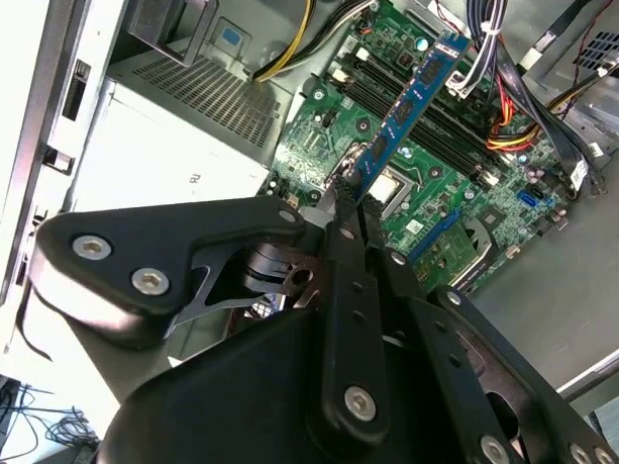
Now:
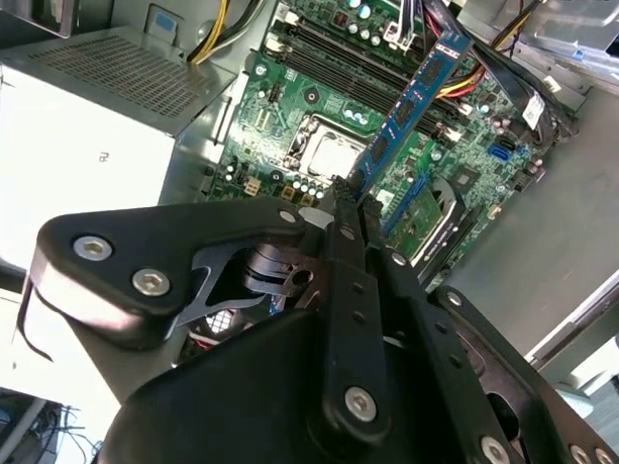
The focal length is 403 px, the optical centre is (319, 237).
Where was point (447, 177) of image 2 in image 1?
[476, 215]
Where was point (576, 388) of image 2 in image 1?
hidden
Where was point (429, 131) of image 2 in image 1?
[468, 172]
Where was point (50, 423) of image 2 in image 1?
[4, 401]
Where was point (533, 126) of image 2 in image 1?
[578, 187]
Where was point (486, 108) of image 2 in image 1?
[524, 158]
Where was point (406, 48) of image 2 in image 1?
[464, 96]
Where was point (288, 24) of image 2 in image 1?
[358, 59]
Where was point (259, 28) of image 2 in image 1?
[323, 55]
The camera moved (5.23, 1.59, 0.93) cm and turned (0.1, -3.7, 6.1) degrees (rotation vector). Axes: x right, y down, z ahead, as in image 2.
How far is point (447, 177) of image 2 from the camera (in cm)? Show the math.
Same point in image 1: (476, 215)
Lens distortion: small
Corrected for the turn = (476, 215) rotated by (-0.1, 3.7, -6.1) degrees = (503, 197)
Shift in x = 503 - 447 = 56 px
Pixels from centre = 503 - 319 = 184 px
Depth = (focal length × move right - pixels from centre × move ahead) / shift = (403 × 5.23 - 184 × 0.93) / 56 = (2107.69 - 171.12) / 56 = 1936.57 / 56 = 34.6 cm
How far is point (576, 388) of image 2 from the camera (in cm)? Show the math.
Same point in image 1: hidden, so can't triangulate
Depth ≈ 48.8 cm
